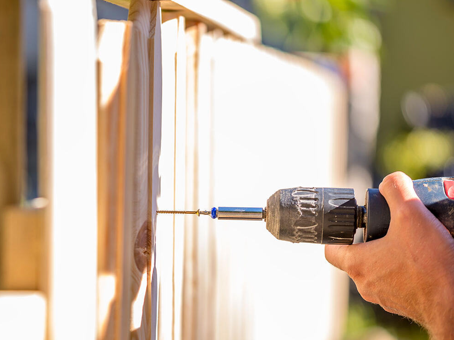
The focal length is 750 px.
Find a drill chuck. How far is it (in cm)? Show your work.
Position in the image: (313, 214)
Endpoints: (265, 214), (360, 217)
Apparent size = sqrt((360 - 265)**2 + (217 - 214)**2) = 95 px
True size ~ 6.6 cm
Distance = focal length * true size / apparent size = 750 * 6.6 / 95 = 52.1 cm
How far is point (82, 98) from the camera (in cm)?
45.4
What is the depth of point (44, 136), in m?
0.432
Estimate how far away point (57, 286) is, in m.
0.442
